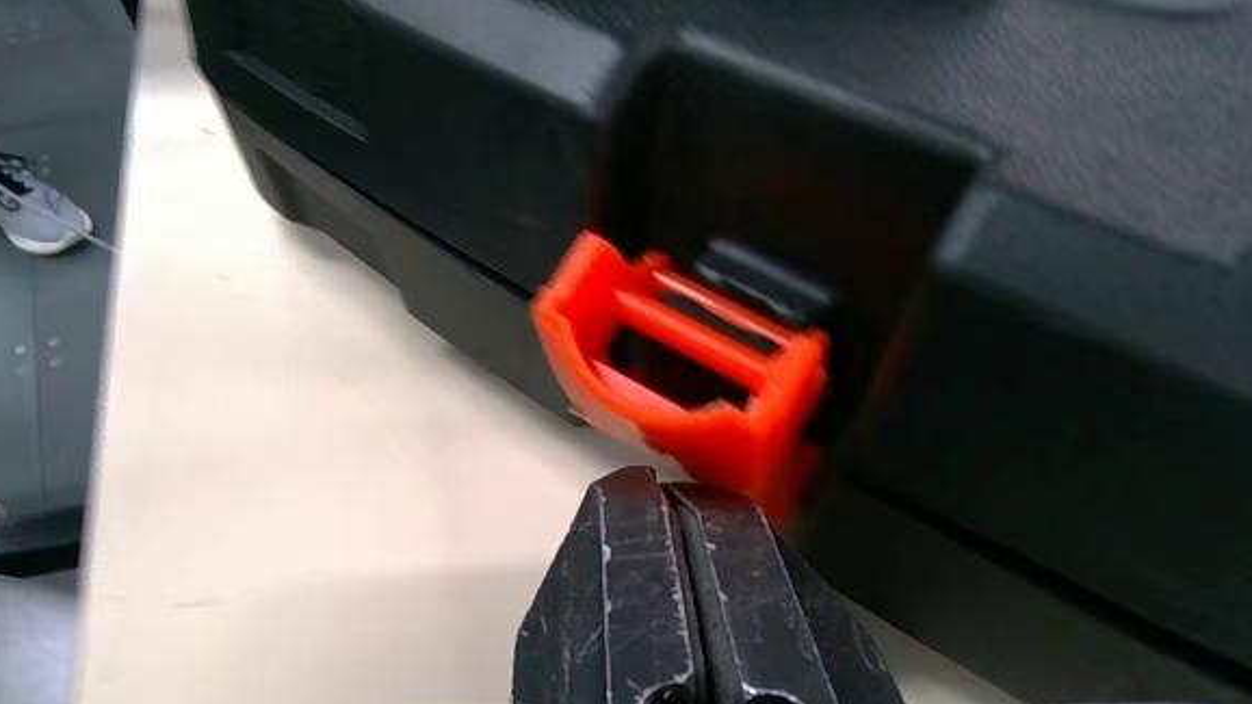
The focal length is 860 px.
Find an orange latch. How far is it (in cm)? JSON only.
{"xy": [744, 447], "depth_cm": 8.4}
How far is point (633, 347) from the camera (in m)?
0.101
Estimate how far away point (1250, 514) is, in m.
0.076
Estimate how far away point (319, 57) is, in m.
0.117
